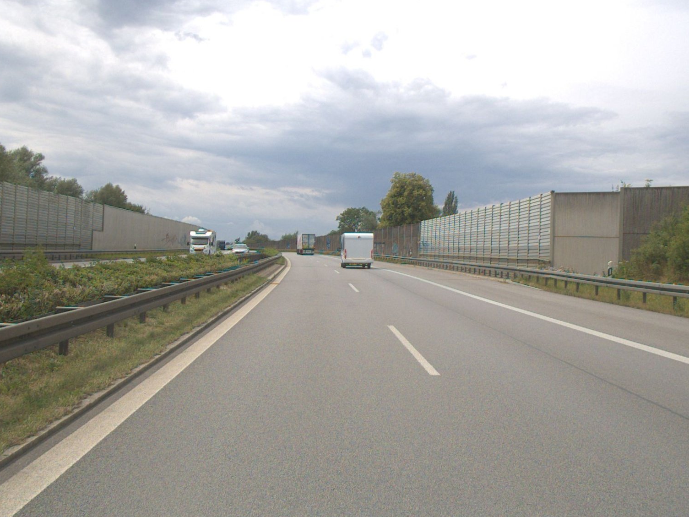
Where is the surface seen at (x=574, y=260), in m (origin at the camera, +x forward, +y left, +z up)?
(34.85, -10.84, -0.10)

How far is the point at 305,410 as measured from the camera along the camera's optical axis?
284 inches

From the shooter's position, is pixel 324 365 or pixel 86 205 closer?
pixel 324 365

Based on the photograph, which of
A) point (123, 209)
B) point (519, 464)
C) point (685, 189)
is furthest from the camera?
point (123, 209)

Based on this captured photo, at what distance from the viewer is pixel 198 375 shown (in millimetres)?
9005

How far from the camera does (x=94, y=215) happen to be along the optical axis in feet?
209

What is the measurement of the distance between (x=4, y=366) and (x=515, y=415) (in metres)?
5.20

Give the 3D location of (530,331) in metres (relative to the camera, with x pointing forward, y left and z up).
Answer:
(14.77, -3.71, -1.38)

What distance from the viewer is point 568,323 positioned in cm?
1640

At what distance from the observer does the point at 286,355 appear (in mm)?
10823

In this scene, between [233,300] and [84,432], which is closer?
[84,432]

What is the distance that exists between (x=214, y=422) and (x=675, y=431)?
4069 millimetres

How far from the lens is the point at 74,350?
929cm

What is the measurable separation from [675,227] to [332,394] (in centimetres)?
2681

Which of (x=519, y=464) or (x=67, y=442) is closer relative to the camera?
(x=519, y=464)

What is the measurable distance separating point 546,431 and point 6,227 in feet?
144

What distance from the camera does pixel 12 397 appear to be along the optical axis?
6.74 metres

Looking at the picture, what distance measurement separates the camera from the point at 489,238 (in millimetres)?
48209

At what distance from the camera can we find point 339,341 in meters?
12.5

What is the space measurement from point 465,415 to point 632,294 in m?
18.5

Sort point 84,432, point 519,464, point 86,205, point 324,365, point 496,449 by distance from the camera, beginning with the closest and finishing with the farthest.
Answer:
point 519,464 < point 496,449 < point 84,432 < point 324,365 < point 86,205

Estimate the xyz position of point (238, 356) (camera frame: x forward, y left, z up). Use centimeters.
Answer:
(1076, 154, -135)

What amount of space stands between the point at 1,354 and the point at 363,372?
447 cm
